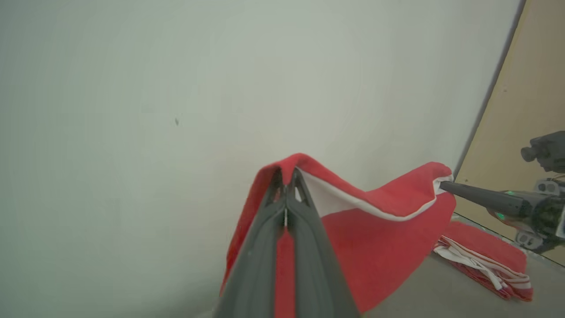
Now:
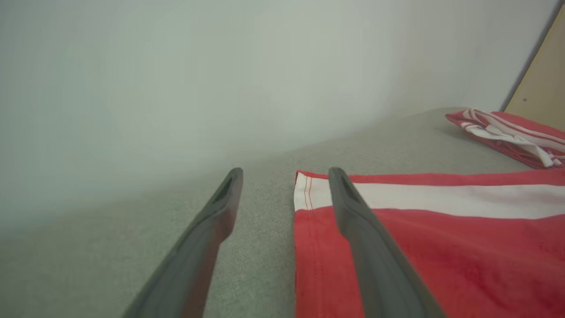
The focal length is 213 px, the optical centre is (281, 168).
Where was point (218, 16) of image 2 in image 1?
[231, 171]
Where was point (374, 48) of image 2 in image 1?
[349, 174]
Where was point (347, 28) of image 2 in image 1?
[329, 164]
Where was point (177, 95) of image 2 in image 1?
[185, 237]
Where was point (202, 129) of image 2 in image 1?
[203, 261]
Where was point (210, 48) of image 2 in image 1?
[221, 195]
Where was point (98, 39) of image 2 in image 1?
[121, 201]
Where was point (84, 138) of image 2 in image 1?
[84, 289]
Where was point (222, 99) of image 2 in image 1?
[225, 233]
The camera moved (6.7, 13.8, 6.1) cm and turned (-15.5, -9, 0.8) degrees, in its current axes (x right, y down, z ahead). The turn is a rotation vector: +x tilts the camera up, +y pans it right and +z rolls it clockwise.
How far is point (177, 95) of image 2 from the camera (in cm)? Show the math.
Same point in image 1: (185, 237)
Lens distortion: small
Corrected for the turn = (185, 237) rotated by (15.5, 9, -0.8) degrees = (227, 176)
Parallax in y = 176 - 95 = 81 px
Pixels from centre = 176 - 168 = 8 px
Depth = (focal length * move down - pixels from centre * move ahead) / parallax = (213 * 13.8 - 8 * 6.1) / 81 = (2939.4 - 48.8) / 81 = 2890.6 / 81 = 35.7 cm
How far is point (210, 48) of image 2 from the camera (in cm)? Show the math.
Same point in image 1: (221, 195)
Lens distortion: small
Corrected for the turn = (221, 195) rotated by (15.5, 9, -0.8) degrees = (256, 138)
Parallax in y = 138 - 48 = 90 px
Pixels from centre = 138 - 168 = -30 px
Depth = (focal length * move down - pixels from centre * move ahead) / parallax = (213 * 13.8 - (-30) * 6.1) / 90 = (2939.4 - (-183)) / 90 = 3122.4 / 90 = 34.7 cm
